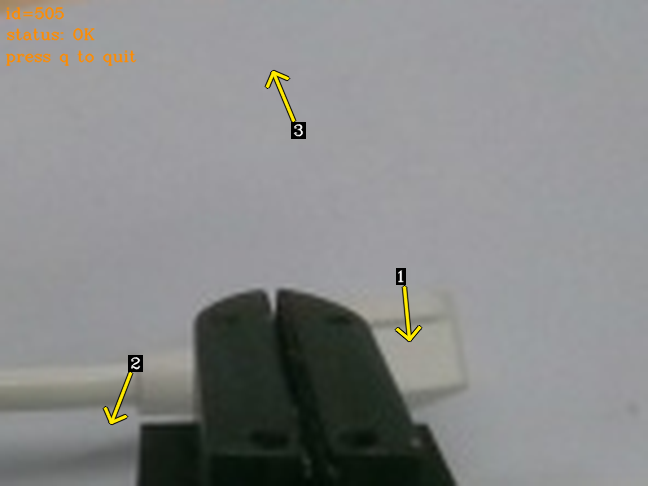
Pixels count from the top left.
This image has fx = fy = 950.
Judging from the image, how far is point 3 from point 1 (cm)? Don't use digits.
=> twelve centimetres
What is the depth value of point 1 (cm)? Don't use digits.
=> fifteen centimetres
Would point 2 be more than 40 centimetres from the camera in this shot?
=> no
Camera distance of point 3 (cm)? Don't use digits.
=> twenty-six centimetres
